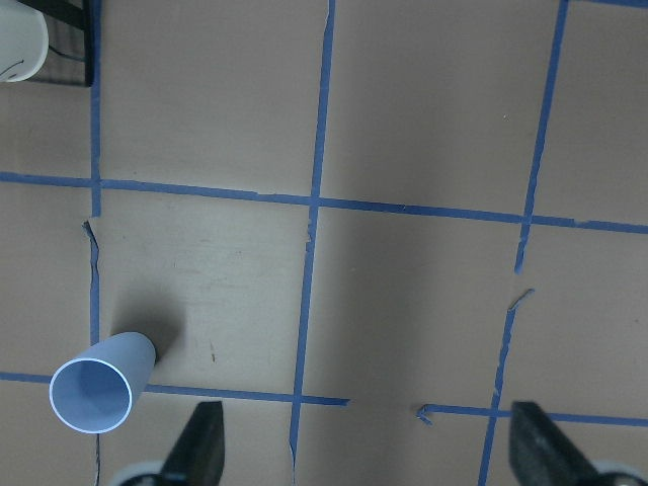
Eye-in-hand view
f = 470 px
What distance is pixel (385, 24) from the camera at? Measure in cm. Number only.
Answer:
48.5
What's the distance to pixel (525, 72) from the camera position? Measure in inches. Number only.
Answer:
19.5
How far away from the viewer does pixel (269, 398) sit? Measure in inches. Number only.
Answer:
22.0
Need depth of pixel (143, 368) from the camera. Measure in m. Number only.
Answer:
0.489
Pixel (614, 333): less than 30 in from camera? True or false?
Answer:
True.
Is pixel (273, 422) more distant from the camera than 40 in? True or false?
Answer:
False.
